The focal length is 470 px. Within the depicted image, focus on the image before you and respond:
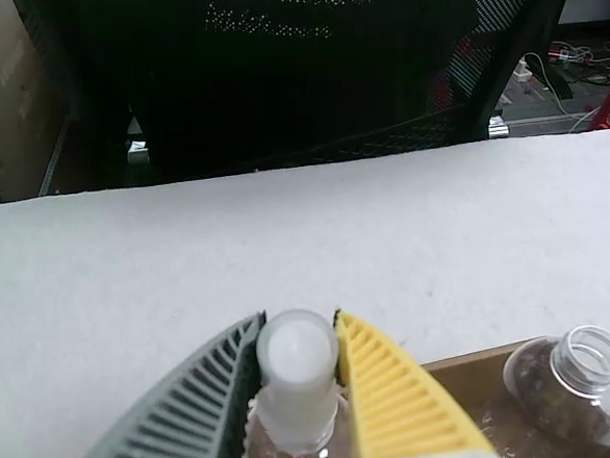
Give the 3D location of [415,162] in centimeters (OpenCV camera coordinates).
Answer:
(9.5, -5.7, 40.1)

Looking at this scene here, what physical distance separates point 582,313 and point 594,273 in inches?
1.55

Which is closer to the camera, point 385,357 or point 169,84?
point 385,357

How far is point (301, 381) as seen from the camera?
0.11 m

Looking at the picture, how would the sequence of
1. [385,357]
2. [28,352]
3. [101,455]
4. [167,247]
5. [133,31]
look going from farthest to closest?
[133,31]
[167,247]
[28,352]
[385,357]
[101,455]

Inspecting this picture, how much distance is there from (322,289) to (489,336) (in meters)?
0.11

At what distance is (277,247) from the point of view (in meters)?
0.33

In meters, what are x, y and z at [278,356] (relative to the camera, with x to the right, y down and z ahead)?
(-0.006, 0.031, 0.114)

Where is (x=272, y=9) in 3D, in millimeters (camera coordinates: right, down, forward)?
(-31, -209, 453)

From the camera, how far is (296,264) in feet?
1.05

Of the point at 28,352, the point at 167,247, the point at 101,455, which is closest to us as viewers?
the point at 101,455

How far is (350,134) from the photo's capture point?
0.60 metres

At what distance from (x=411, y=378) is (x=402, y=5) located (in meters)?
0.44

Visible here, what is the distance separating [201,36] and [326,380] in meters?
0.43

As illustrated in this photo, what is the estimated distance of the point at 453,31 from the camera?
1.655ft

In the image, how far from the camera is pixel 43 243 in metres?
0.34

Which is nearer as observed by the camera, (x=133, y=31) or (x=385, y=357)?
(x=385, y=357)

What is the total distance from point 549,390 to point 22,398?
0.848 ft

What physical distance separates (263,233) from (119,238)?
10.4cm

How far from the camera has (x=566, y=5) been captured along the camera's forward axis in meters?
2.33

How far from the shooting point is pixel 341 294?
11.92 inches

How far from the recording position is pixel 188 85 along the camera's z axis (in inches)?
20.41

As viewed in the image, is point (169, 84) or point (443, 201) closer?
point (443, 201)
